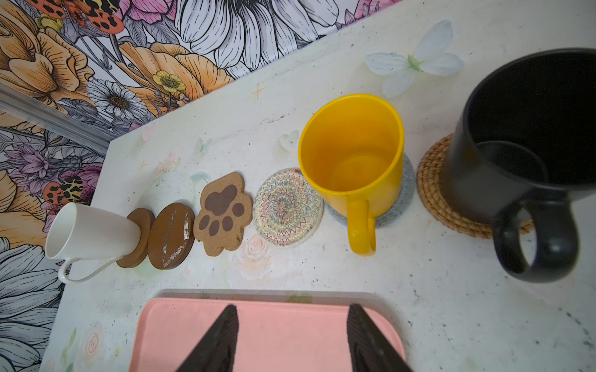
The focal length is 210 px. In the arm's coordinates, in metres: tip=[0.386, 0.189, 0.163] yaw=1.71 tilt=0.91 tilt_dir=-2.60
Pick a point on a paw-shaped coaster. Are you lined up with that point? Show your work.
Paw-shaped coaster: at (222, 220)
Going straight down, the gripper lands at: (353, 293)
Offset right in the picture ≈ -0.190 m
Offset up in the picture ≈ 0.093 m
Picture right, in the arm's axes = (cos(yaw), sin(yaw)) = (cos(1.71), sin(1.71)) = (-0.139, 0.990)
Picture up, in the arm's axes = (-sin(yaw), cos(yaw)) = (-0.990, -0.139)
Move = offset right × picture right + offset up × picture up = -0.190 × (-0.139, 0.990) + 0.093 × (-0.990, -0.139) = (-0.066, -0.201) m
Target = tip + move = (0.386, 0.189) + (-0.066, -0.201) = (0.320, -0.012) m
Length of the move = √((-0.066)² + (-0.201)²) = 0.212 m
Lined up (within 0.02 m)? 0.212 ≥ 0.02, so no
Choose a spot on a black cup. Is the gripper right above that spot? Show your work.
Black cup: at (520, 158)
Going straight down, the gripper lands at: (353, 293)
Offset right in the picture ≈ 0.157 m
Offset up in the picture ≈ 0.107 m
Picture right, in the arm's axes = (cos(yaw), sin(yaw)) = (cos(1.71), sin(1.71)) = (-0.139, 0.990)
Picture up, in the arm's axes = (-sin(yaw), cos(yaw)) = (-0.990, -0.139)
Move = offset right × picture right + offset up × picture up = 0.157 × (-0.139, 0.990) + 0.107 × (-0.990, -0.139) = (-0.128, 0.141) m
Target = tip + move = (0.386, 0.189) + (-0.128, 0.141) = (0.258, 0.330) m
Length of the move = √((-0.128)² + 0.141²) = 0.190 m
Lined up (within 0.02 m)? 0.190 ≥ 0.02, so no
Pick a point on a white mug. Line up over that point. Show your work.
White mug: at (90, 233)
Going straight down, the gripper lands at: (353, 293)
Offset right in the picture ≈ -0.369 m
Offset up in the picture ≈ 0.076 m
Picture right, in the arm's axes = (cos(yaw), sin(yaw)) = (cos(1.71), sin(1.71)) = (-0.139, 0.990)
Picture up, in the arm's axes = (-sin(yaw), cos(yaw)) = (-0.990, -0.139)
Move = offset right × picture right + offset up × picture up = -0.369 × (-0.139, 0.990) + 0.076 × (-0.990, -0.139) = (-0.024, -0.376) m
Target = tip + move = (0.386, 0.189) + (-0.024, -0.376) = (0.362, -0.187) m
Length of the move = √((-0.024)² + (-0.376)²) = 0.377 m
Already lined up (within 0.02 m)? 0.377 ≥ 0.02, so no
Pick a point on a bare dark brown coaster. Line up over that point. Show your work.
Bare dark brown coaster: at (170, 236)
Going straight down, the gripper lands at: (353, 293)
Offset right in the picture ≈ -0.297 m
Offset up in the picture ≈ 0.077 m
Picture right, in the arm's axes = (cos(yaw), sin(yaw)) = (cos(1.71), sin(1.71)) = (-0.139, 0.990)
Picture up, in the arm's axes = (-sin(yaw), cos(yaw)) = (-0.990, -0.139)
Move = offset right × picture right + offset up × picture up = -0.297 × (-0.139, 0.990) + 0.077 × (-0.990, -0.139) = (-0.035, -0.305) m
Target = tip + move = (0.386, 0.189) + (-0.035, -0.305) = (0.351, -0.116) m
Length of the move = √((-0.035)² + (-0.305)²) = 0.307 m
Already lined up (within 0.02 m)? 0.307 ≥ 0.02, so no
